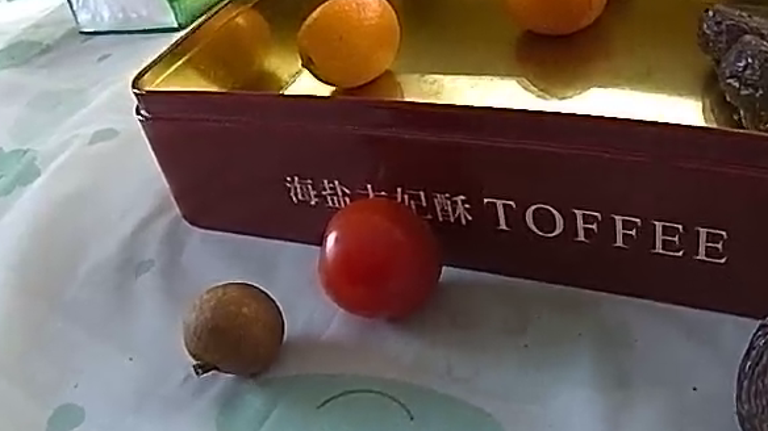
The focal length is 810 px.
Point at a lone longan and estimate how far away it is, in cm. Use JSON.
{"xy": [236, 326], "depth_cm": 19.8}
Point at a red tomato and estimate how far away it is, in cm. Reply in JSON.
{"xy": [380, 258], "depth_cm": 19.8}
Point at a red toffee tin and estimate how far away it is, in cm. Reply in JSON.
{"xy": [571, 218], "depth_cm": 18.9}
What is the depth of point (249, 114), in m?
0.218
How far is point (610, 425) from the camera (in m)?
0.171
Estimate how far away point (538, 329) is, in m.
0.197
